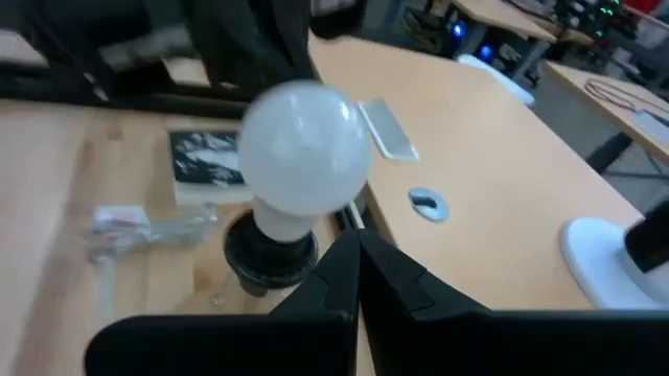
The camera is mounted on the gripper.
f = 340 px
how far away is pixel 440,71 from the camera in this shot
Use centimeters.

Approximately 109.0 cm.

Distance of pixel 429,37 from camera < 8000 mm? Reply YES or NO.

YES.

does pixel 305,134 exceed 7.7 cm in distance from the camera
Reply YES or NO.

YES.

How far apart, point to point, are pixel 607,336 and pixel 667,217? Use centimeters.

Approximately 72.6 cm.

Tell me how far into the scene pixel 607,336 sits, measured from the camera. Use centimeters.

Approximately 3.5 cm.

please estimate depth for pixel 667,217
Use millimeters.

Approximately 547 mm.

